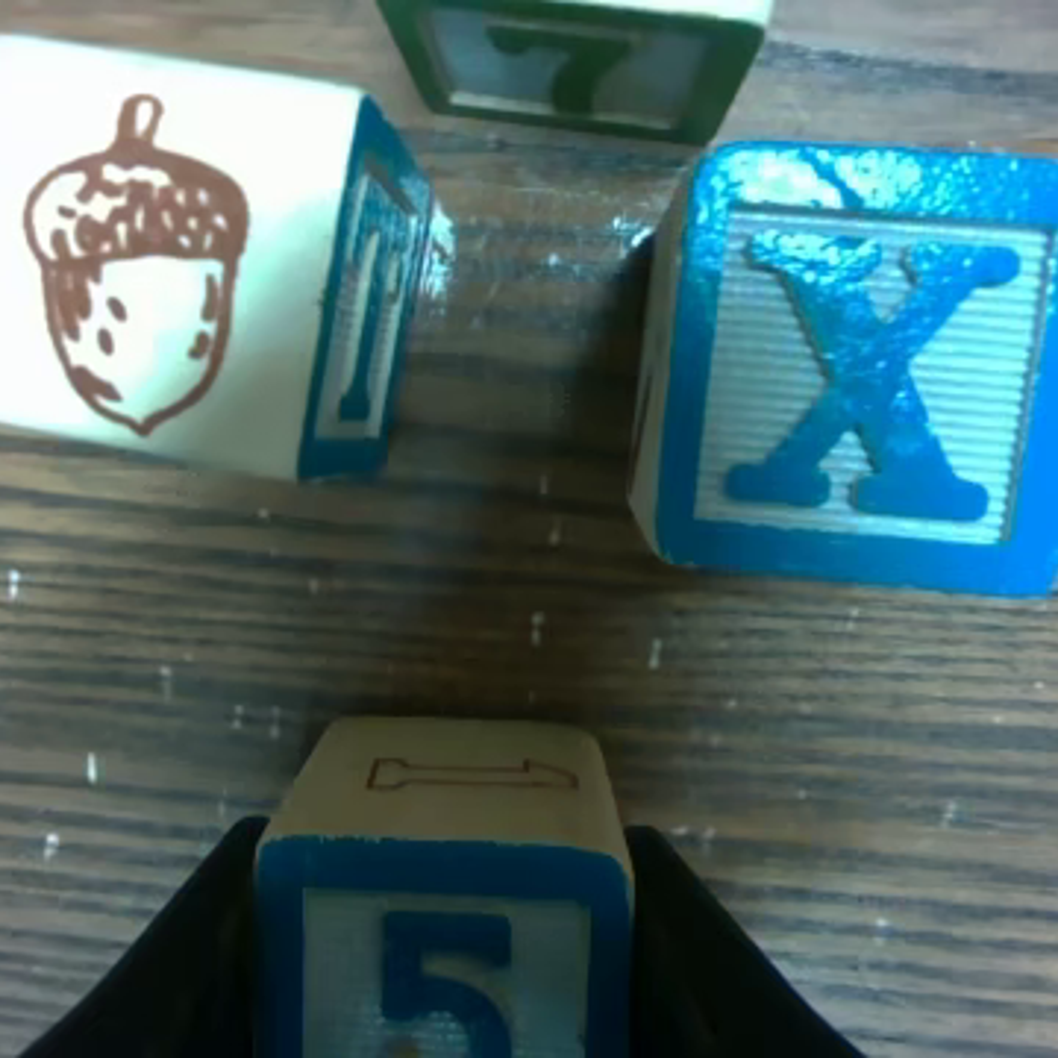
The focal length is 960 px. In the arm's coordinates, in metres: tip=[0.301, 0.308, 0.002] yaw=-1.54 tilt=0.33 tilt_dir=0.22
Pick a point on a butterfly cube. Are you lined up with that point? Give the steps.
Butterfly cube: at (439, 868)
Spot straight below the gripper: (471, 875)
Offset right in the image: about -0.002 m
Offset up in the image: about 0.011 m
Image right, in the arm's axes = (cos(yaw), sin(yaw)) = (cos(-1.54), sin(-1.54)) = (0.031, -1.000)
Image up, in the arm's axes = (-sin(yaw), cos(yaw)) = (1.000, 0.031)
Move = offset right * image right + offset up * image up = -0.002 * (0.031, -1.000) + 0.011 * (1.000, 0.031) = (0.011, 0.002) m
Target = tip + move = (0.301, 0.308) + (0.011, 0.002) = (0.312, 0.310) m
Length of the move = sqrt(0.011^2 + 0.002^2) = 0.011 m
Lined up (within 0.02 m)? 0.011 < 0.02, so yes
